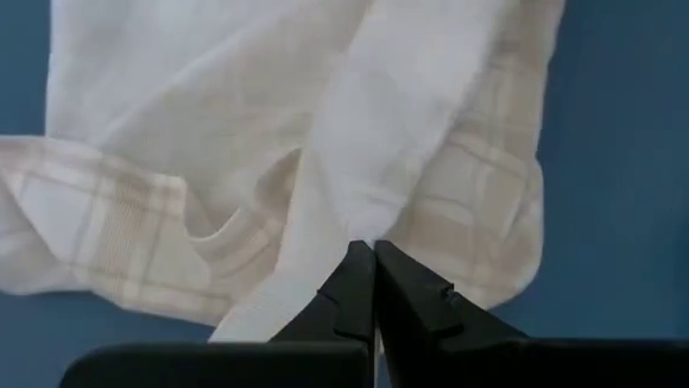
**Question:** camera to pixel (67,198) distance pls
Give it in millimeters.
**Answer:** around 216 mm

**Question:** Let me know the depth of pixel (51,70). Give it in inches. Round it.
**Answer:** around 10 in

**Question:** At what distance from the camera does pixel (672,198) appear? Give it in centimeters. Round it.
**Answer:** around 29 cm

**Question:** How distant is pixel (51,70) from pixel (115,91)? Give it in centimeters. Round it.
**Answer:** around 5 cm

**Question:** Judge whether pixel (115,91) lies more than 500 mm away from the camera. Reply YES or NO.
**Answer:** NO

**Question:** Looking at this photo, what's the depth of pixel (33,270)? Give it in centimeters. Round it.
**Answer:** around 22 cm

